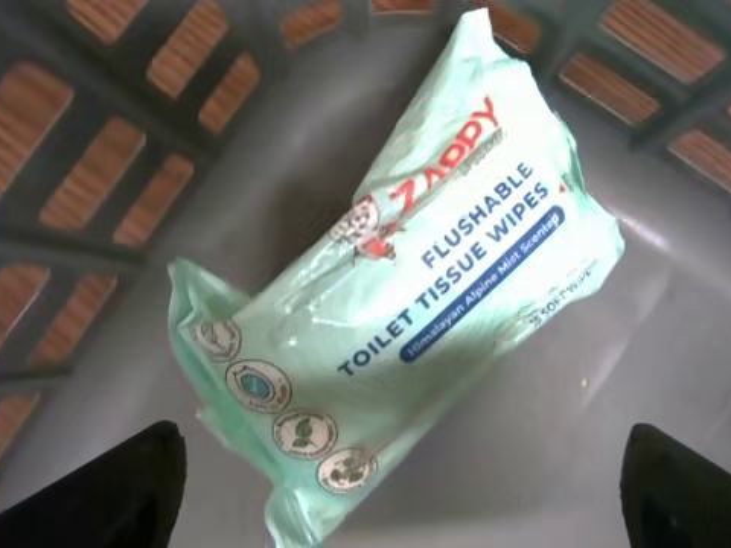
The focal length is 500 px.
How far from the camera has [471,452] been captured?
14.3 centimetres

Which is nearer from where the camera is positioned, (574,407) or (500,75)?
(500,75)

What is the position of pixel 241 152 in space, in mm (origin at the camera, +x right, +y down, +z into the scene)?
(-36, -35, 146)

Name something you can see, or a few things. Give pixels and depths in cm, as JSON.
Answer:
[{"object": "toilet tissue wipes pack", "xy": [396, 289], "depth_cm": 10.5}]

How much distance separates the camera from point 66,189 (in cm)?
10.7

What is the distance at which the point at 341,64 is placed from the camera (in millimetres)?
146

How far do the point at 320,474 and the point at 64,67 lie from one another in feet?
0.31

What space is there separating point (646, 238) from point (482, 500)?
9.2 centimetres

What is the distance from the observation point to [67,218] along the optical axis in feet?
0.37

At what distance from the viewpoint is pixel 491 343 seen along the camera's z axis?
0.11 metres

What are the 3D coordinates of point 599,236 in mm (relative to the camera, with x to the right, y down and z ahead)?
(57, -9, 117)

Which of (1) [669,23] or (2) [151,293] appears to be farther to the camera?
(2) [151,293]

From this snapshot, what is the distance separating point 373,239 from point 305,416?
0.04 meters

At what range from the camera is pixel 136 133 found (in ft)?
0.37

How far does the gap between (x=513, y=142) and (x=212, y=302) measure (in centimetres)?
7.6

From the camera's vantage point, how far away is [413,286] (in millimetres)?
105

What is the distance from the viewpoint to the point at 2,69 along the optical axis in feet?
0.27

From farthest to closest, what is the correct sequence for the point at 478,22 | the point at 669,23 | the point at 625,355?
the point at 625,355 → the point at 478,22 → the point at 669,23
